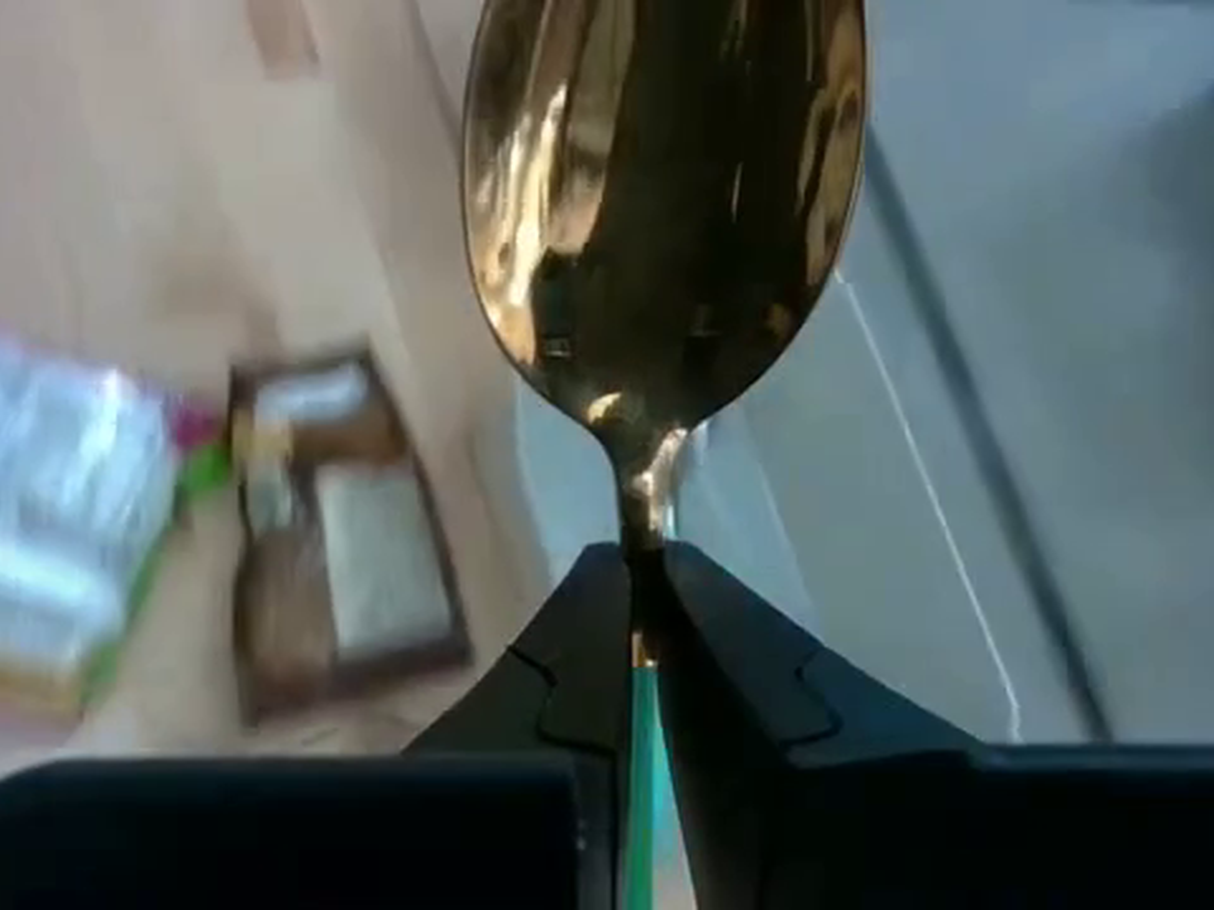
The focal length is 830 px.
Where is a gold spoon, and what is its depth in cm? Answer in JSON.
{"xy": [663, 112], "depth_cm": 9.0}
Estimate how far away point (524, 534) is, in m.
0.319
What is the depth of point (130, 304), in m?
0.285
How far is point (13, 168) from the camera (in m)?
0.281
